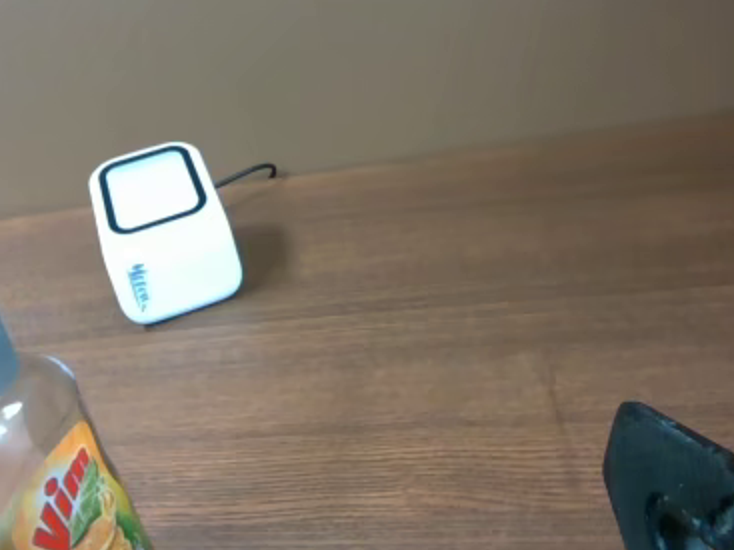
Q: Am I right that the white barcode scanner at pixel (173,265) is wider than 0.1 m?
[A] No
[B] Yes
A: [A] No
